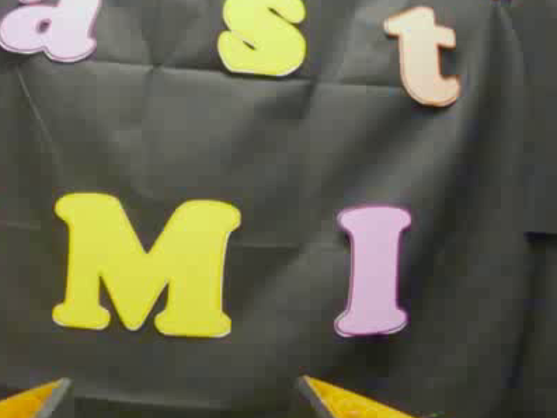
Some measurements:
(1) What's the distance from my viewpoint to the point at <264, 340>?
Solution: 85.5 cm
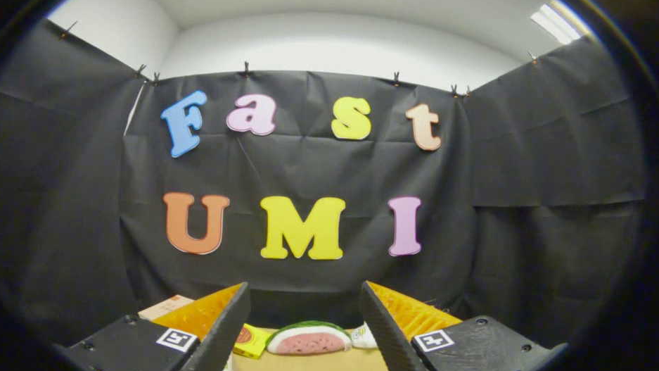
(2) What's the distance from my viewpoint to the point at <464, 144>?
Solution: 112.1 cm
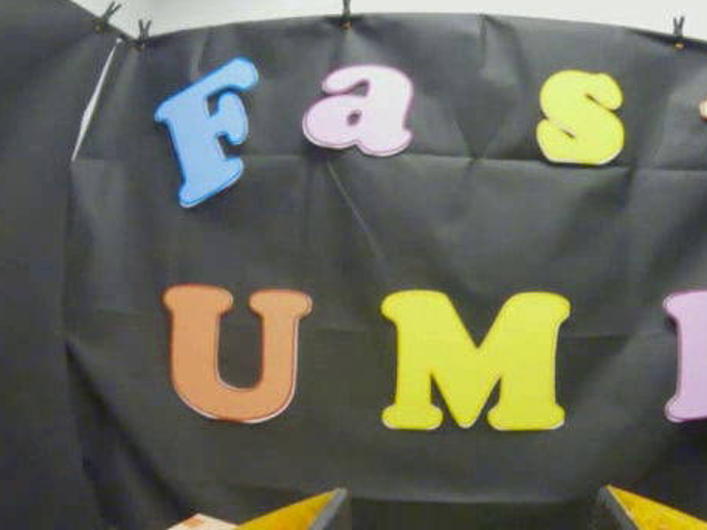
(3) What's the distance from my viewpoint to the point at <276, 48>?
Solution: 111.1 cm
